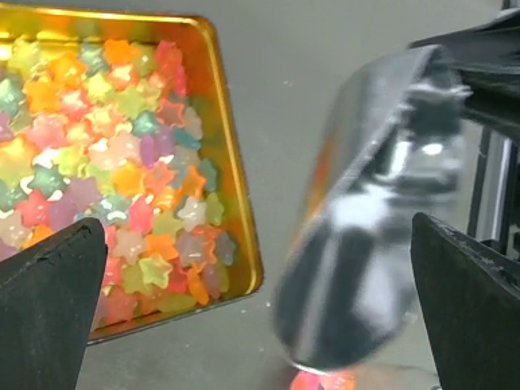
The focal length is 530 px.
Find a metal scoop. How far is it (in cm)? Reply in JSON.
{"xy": [390, 159], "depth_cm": 17.4}
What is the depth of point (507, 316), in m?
0.09
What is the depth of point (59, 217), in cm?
28.7
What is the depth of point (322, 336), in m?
0.14
